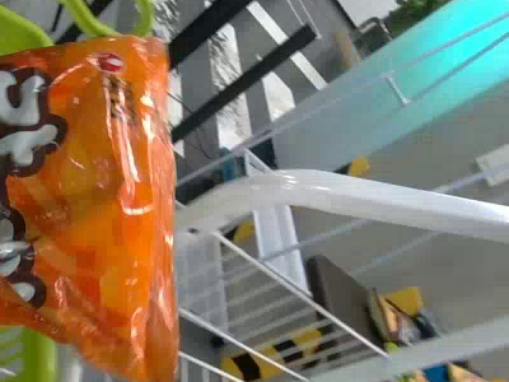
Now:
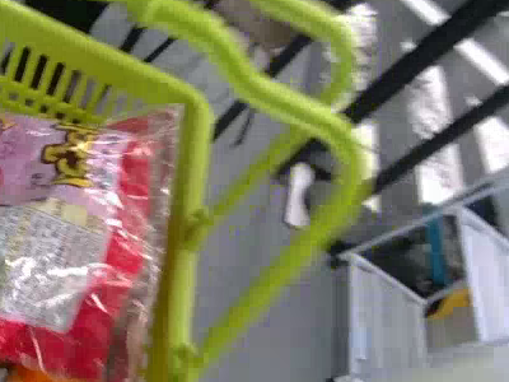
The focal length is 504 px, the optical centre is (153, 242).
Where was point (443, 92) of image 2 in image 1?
[234, 49]
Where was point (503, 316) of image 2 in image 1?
[277, 238]
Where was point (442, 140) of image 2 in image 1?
[233, 92]
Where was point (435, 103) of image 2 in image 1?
[228, 59]
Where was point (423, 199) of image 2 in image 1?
[220, 144]
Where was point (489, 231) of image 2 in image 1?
[267, 169]
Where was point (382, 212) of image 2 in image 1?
[186, 155]
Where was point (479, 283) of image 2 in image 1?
[260, 211]
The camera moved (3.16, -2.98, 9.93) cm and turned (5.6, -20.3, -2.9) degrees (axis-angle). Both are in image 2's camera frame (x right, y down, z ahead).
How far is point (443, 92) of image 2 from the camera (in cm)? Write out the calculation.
Match in image 1: (234, 49)
Lens distortion: small
Corrected for the turn = (234, 49) rotated by (-5.6, 20.3, 2.9) degrees = (441, 92)
Shift in x = 441 - 443 = -2 px, too small to triangulate
Depth by eye ~ 371.0 cm
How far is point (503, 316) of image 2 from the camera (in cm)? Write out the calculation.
Match in image 1: (277, 238)
Lens distortion: too large to triangulate
Depth by eye ~ 140.5 cm
